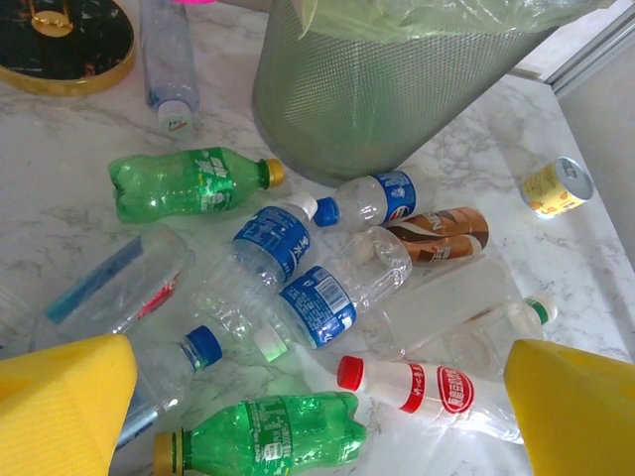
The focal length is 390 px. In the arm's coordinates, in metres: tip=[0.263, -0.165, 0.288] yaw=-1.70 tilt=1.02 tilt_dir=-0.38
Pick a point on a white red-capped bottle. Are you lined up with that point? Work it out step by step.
White red-capped bottle: pixel (417, 385)
Spot straight below the gripper: (194, 402)
Error right in the image: about 0.192 m
Error up in the image: about 0.020 m
Image right, in the arm's axes = (cos(yaw), sin(yaw)) = (cos(-1.70), sin(-1.70)) = (-0.129, -0.992)
Image up, in the arm's axes = (-sin(yaw), cos(yaw)) = (0.992, -0.129)
Move = error right * image right + error up * image up = 0.192 * (-0.129, -0.992) + 0.020 * (0.992, -0.129) = (-0.005, -0.193) m
Goal = tip + move = (0.263, -0.165) + (-0.005, -0.193) = (0.258, -0.358) m
Distance to move = sqrt((-0.005)^2 + (-0.193)^2) = 0.193 m
Lined up (within 0.02 m)? 0.193 >= 0.02, so no
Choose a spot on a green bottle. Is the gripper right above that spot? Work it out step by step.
Green bottle: pixel (263, 431)
Spot straight below the gripper: (194, 402)
Error right in the image: about 0.045 m
Error up in the image: about -0.020 m
Image right, in the arm's axes = (cos(yaw), sin(yaw)) = (cos(-1.70), sin(-1.70)) = (-0.129, -0.992)
Image up, in the arm's axes = (-sin(yaw), cos(yaw)) = (0.992, -0.129)
Move = error right * image right + error up * image up = 0.045 * (-0.129, -0.992) + (-0.020) * (0.992, -0.129) = (-0.026, -0.042) m
Goal = tip + move = (0.263, -0.165) + (-0.026, -0.042) = (0.237, -0.207) m
Distance to move = sqrt((-0.026)^2 + (-0.042)^2) = 0.049 m
Lined up (within 0.02 m)? 0.049 >= 0.02, so no
